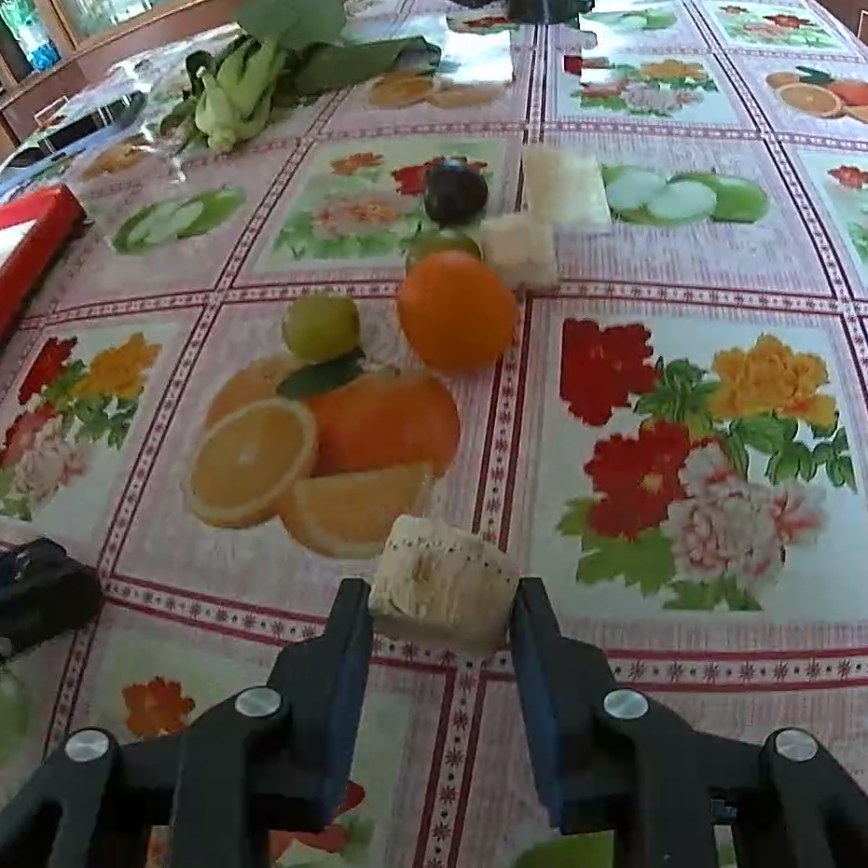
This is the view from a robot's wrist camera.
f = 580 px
Q1. For a viewer looking at a mirror reflection of this photo, which item sits on the right-hand side, the dark plum or the green fruit seen at 322,325?
(A) the dark plum
(B) the green fruit
A1. B

Q2. If the pale cut chunk is ranked as more distant from the camera than the green fruit seen at 322,325, is that ranking correct or wrong?
(A) wrong
(B) correct
A2. A

Q3. A list sorted from nearest to farthest from the camera puts the pale cut chunk before the dark plum. Is that order wrong or correct?
(A) wrong
(B) correct
A3. B

Q4. If objects are stored in an array ordered by image column, with index 0 at the left, which gets the last index: the green fruit seen at 322,325 or the dark plum?
(A) the dark plum
(B) the green fruit
A4. A

Q5. Starting a slow upward pan at the bottom of the picture, which would a viewer see before the other: the pale cut chunk or the dark plum?
(A) the dark plum
(B) the pale cut chunk
A5. B

